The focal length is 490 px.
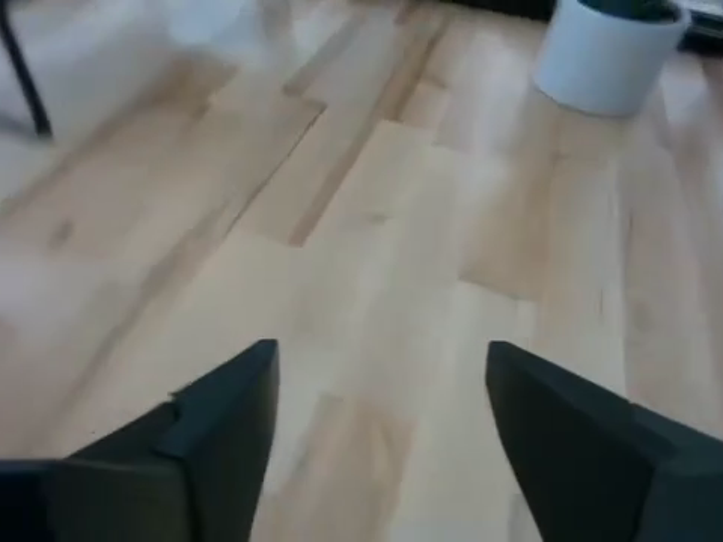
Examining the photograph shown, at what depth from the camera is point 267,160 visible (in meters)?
0.34

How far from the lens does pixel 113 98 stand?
0.37m

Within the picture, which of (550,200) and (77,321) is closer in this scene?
(77,321)

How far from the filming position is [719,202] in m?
0.36

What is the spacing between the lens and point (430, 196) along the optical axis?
327 mm

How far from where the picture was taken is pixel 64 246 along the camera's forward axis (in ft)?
0.86

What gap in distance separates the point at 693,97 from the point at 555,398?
1.681 feet

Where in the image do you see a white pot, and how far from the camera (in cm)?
(607,54), 39.3 cm

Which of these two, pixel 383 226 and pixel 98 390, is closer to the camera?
pixel 98 390

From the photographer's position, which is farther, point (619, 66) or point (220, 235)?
point (619, 66)

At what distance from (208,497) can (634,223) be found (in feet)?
1.12

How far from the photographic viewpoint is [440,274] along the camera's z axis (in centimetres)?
28.0

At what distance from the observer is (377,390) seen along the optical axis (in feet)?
0.74

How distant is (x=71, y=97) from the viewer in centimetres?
36.3

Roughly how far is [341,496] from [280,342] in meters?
0.08

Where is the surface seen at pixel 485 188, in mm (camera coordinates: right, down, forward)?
(85, -56, 338)

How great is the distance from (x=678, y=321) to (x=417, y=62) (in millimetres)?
315

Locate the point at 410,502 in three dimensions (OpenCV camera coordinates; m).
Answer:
(0.019, 0.092, 0.194)
